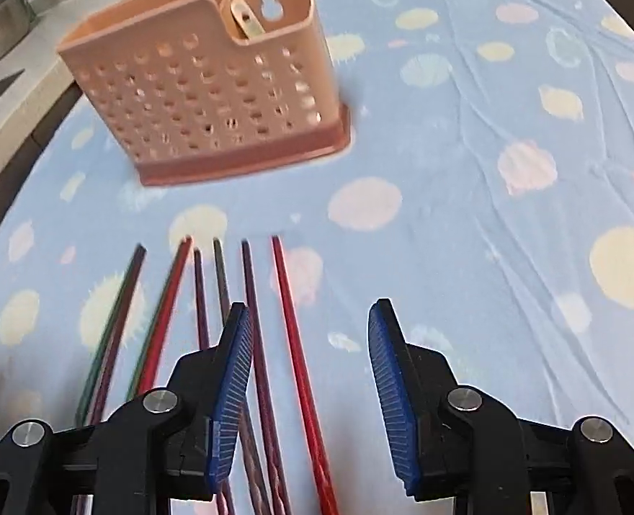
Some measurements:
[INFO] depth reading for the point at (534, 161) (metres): 0.27
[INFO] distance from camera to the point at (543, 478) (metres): 0.07
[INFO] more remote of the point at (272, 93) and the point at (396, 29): point at (396, 29)
